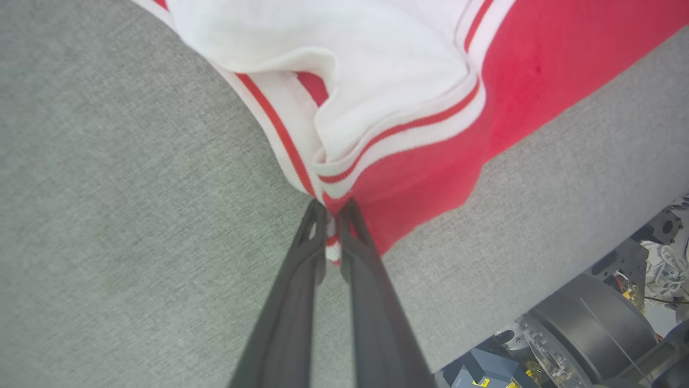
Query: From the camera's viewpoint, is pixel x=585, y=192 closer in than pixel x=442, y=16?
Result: no
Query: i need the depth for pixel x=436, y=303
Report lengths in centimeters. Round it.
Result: approx. 16 centimetres
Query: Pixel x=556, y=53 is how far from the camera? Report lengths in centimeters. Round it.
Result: approx. 12 centimetres
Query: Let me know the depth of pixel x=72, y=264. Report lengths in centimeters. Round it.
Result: approx. 12 centimetres
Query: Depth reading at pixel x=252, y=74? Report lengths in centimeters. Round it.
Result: approx. 11 centimetres
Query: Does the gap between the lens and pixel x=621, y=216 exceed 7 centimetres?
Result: yes
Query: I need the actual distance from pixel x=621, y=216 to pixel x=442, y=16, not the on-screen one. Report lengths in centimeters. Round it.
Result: approx. 18 centimetres
